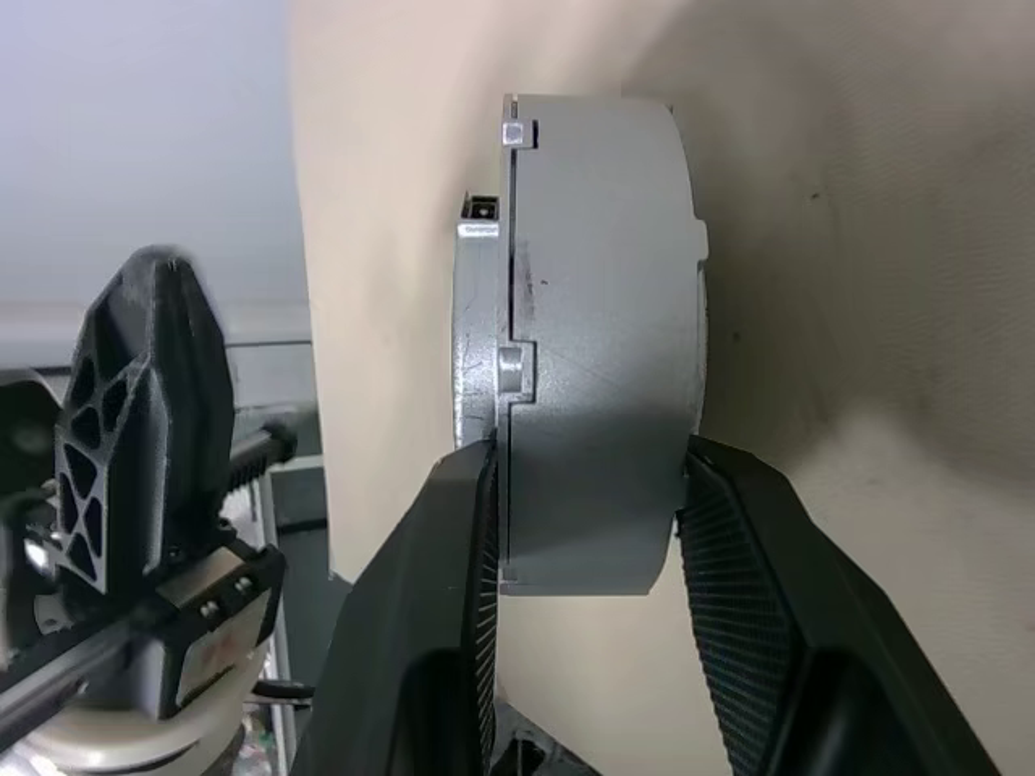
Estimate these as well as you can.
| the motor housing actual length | 7.8 cm |
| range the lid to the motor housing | 1.9 cm |
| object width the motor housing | 3.5 cm |
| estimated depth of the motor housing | 8.2 cm |
